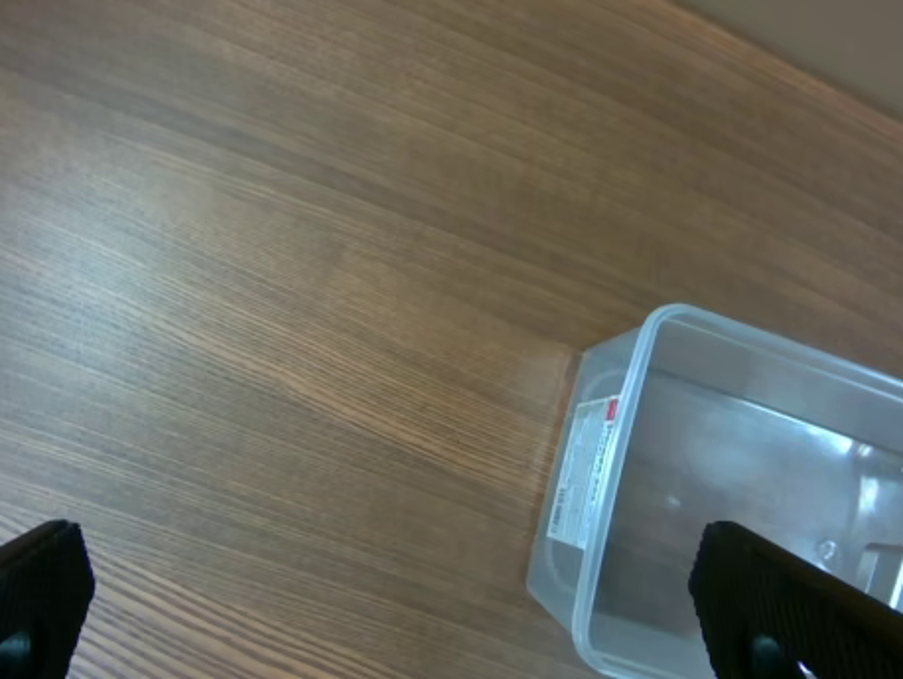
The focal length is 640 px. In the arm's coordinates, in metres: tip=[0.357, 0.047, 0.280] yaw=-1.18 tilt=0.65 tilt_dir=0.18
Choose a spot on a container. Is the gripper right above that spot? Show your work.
Container: at (732, 425)
Going straight down, the gripper lands at: (320, 470)
Offset right in the picture ≈ 0.275 m
Offset up in the picture ≈ 0.029 m
Picture right, in the arm's axes = (cos(yaw), sin(yaw)) = (cos(-1.18), sin(-1.18)) = (0.381, -0.925)
Picture up, in the arm's axes = (-sin(yaw), cos(yaw)) = (0.925, 0.381)
Move = offset right × picture right + offset up × picture up = 0.275 × (0.381, -0.925) + 0.029 × (0.925, 0.381) = (0.132, -0.243) m
New position = tip + move = (0.357, 0.047) + (0.132, -0.243) = (0.489, -0.196) m
Distance to move = √(0.132² + (-0.243)²) = 0.277 m
Lined up (within 0.02 m)? 0.277 ≥ 0.02, so no
